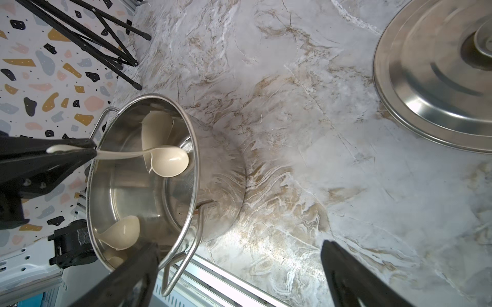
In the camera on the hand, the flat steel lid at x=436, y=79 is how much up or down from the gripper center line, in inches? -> 2.6 up
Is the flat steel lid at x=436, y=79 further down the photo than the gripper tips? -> no
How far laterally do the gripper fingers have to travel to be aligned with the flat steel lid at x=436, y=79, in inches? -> 11.0 right
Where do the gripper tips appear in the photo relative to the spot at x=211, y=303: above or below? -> above
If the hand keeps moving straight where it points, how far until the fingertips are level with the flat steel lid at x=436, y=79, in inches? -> 8.1
